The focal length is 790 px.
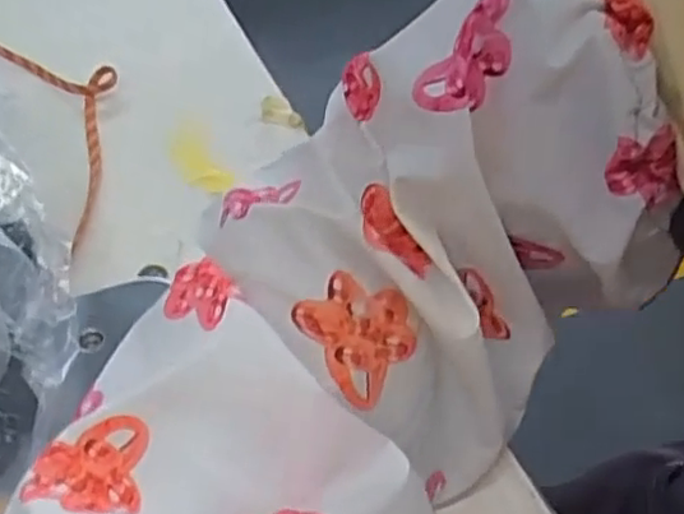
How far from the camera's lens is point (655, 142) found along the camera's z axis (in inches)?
7.81

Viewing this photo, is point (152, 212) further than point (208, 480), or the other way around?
point (152, 212)

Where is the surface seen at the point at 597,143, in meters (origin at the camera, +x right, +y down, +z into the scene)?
(0.063, -0.028, 0.200)

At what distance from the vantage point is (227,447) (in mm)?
186

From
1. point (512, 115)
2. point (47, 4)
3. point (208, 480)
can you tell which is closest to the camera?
point (208, 480)

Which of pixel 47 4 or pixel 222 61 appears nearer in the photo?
pixel 222 61

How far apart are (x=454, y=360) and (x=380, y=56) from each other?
0.292 ft

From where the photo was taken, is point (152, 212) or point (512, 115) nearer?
point (512, 115)

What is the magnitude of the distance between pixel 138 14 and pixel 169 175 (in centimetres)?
17.5

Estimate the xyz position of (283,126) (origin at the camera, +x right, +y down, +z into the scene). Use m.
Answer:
(-0.027, -0.061, 0.374)

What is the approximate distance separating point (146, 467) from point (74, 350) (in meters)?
0.11

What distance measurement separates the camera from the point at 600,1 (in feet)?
0.65

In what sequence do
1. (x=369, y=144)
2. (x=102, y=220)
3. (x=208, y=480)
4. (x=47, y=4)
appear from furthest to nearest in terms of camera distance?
(x=47, y=4)
(x=102, y=220)
(x=369, y=144)
(x=208, y=480)

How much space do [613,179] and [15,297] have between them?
188mm

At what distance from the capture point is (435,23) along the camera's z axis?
0.22 metres

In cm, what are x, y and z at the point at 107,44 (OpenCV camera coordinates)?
(-14.1, -12.8, 47.4)

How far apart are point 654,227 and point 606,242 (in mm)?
15

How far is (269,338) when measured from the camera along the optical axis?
19.4 cm

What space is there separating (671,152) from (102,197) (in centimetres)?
22.8

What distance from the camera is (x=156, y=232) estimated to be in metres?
0.33

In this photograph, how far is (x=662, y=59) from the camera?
0.19 metres

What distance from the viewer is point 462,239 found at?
22.6cm

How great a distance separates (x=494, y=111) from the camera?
20.9 cm
